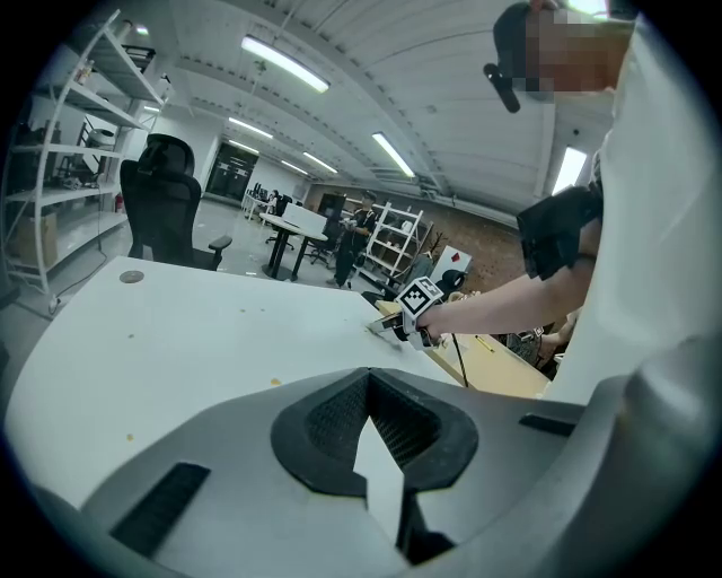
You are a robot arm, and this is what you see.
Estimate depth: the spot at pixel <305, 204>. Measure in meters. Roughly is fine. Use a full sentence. The camera's distance to the spot at pixel <305, 204> comes out to 5.2 m.
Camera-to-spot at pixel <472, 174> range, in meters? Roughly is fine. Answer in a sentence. Seen from the camera, the spot at pixel <472, 174> lies at a depth of 2.4 m.
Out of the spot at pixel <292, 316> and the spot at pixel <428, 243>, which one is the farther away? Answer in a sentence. Comparing the spot at pixel <292, 316> with the spot at pixel <428, 243>, the object at greater depth is the spot at pixel <428, 243>.
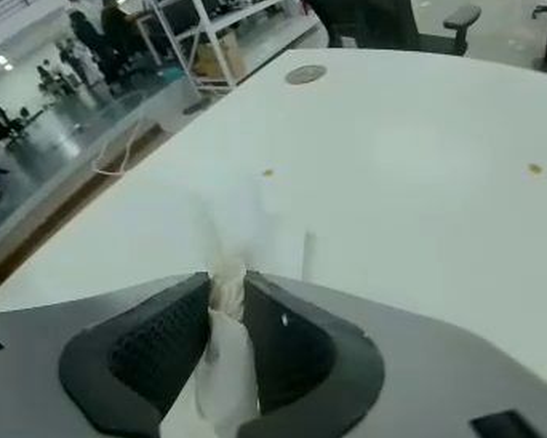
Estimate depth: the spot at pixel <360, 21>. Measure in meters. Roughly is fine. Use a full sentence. The camera's distance to the spot at pixel <360, 21> comes out to 0.6 m.
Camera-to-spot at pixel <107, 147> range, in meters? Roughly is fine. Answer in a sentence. Seen from the camera, the spot at pixel <107, 147> lies at a depth of 1.7 m.
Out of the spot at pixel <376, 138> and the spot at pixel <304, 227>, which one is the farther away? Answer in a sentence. Comparing the spot at pixel <376, 138> with the spot at pixel <304, 227>, the object at greater depth is the spot at pixel <376, 138>.
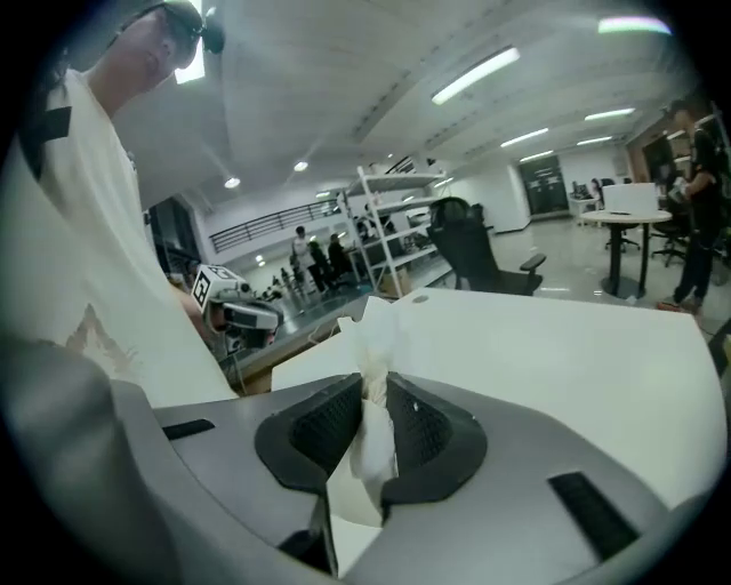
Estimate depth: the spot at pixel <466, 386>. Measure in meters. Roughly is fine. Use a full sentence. The camera's distance to the spot at pixel <466, 386> comes out to 0.2 m.
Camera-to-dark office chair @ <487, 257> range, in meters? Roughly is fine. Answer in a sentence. Seen from the camera, the dark office chair @ <487, 257> lies at a depth of 0.8 m.
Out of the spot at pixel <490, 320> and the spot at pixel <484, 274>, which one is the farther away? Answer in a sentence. Comparing the spot at pixel <490, 320> with the spot at pixel <484, 274>, the object at greater depth is the spot at pixel <484, 274>.
